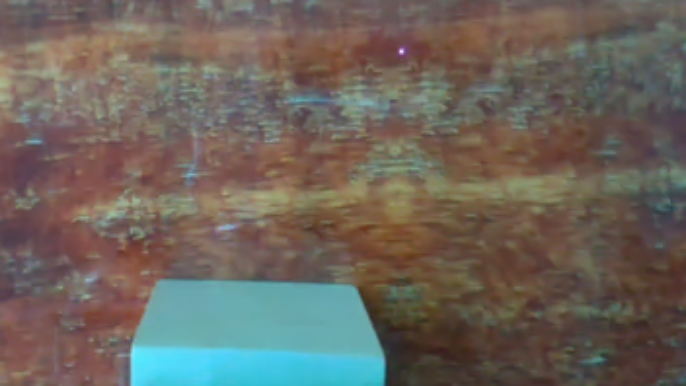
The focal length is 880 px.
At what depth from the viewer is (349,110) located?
254 millimetres

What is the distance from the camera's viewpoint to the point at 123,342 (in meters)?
0.259

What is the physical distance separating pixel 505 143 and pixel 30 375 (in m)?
0.156

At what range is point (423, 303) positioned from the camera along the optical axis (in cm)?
26.5

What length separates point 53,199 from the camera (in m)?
0.251

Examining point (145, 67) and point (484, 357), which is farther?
point (484, 357)

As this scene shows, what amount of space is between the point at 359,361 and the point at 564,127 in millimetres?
117

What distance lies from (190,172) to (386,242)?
0.201 feet

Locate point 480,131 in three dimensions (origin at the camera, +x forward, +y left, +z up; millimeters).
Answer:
(258, -40, 18)

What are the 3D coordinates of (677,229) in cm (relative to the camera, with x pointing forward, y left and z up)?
(26.7, -9.7, -1.0)

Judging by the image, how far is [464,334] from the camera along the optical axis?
267mm

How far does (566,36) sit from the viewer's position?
0.839 feet

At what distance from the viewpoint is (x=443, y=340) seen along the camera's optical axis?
26.7cm

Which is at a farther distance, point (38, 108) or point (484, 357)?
point (484, 357)

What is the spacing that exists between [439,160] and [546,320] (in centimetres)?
5.8

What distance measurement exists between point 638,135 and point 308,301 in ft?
0.384

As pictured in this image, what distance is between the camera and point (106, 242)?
0.254m

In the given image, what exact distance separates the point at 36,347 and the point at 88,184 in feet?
0.169

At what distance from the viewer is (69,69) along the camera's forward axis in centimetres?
24.6

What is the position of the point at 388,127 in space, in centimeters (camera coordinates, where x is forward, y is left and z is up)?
(25.6, -1.3, 1.9)
